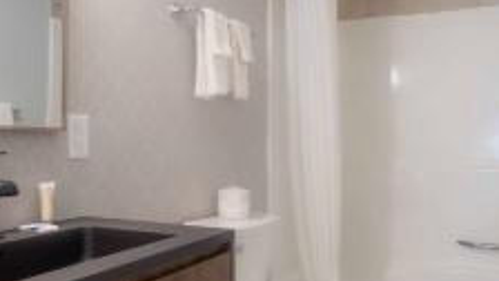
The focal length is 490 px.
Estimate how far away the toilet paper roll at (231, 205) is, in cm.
198.2
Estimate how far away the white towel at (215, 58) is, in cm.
186.6
